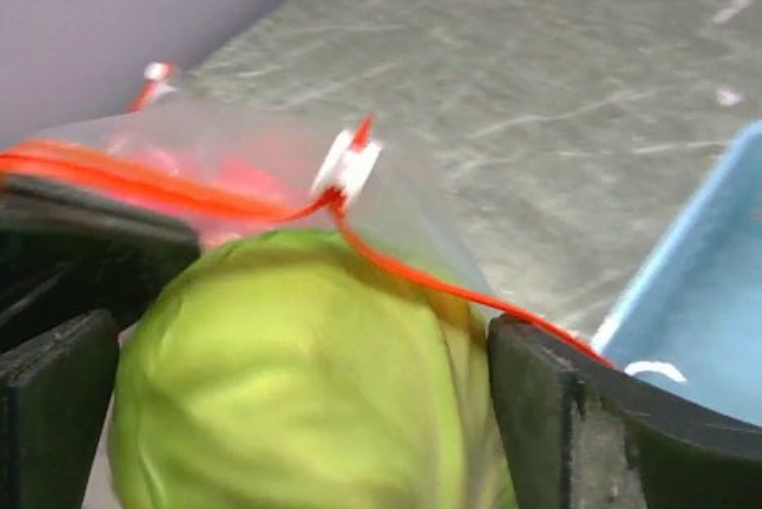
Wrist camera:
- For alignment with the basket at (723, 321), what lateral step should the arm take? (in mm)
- 214 mm to the right
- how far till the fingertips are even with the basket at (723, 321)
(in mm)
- ~103 mm
